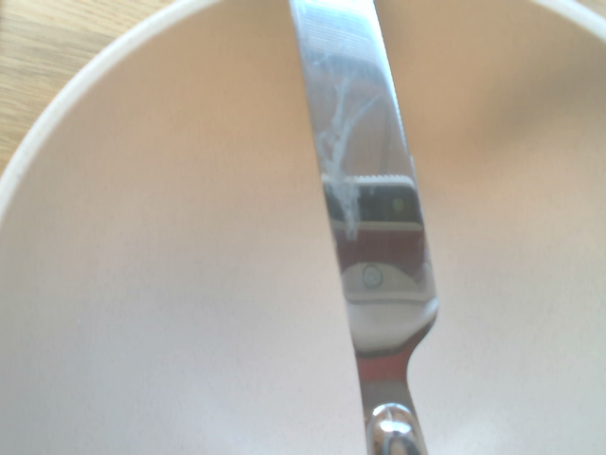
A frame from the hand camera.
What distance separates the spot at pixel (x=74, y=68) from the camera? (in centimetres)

The z-distance from the camera to the spot at pixel (x=74, y=68) is 21.6 centimetres.

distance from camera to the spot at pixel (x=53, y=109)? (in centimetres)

In camera coordinates, the spot at pixel (x=53, y=109) has a depth of 12.3 centimetres.

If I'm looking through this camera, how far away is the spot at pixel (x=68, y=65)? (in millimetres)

The camera is separated from the spot at pixel (x=68, y=65) by 215 millimetres.

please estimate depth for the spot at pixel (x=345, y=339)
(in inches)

From where the picture was taken, the spot at pixel (x=345, y=339) is about 8.3 inches away.

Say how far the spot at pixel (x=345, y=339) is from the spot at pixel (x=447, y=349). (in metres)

The direct distance between the spot at pixel (x=345, y=339) and the spot at pixel (x=447, y=349) works out to 0.041 metres.

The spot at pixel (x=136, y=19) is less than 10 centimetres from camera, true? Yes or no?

no

